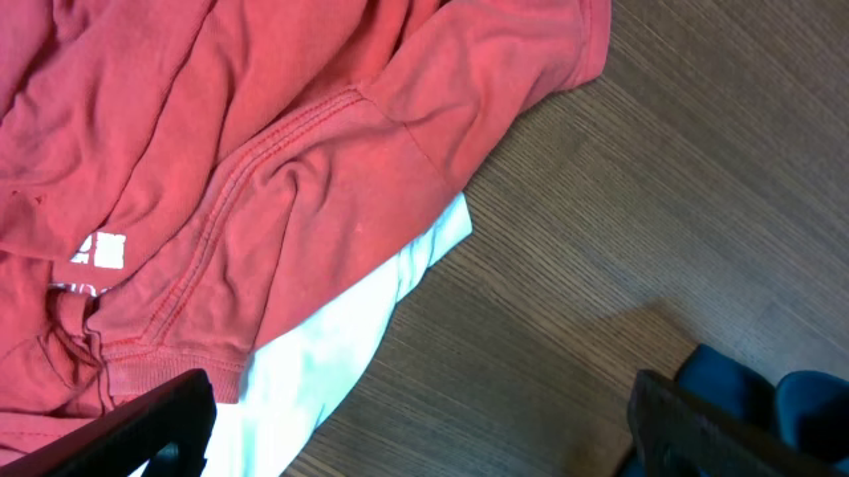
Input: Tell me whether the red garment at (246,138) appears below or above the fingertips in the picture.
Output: above
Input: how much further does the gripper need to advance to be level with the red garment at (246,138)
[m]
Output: 0.104 metres
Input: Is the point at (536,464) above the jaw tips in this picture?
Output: no
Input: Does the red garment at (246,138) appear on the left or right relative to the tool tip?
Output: left
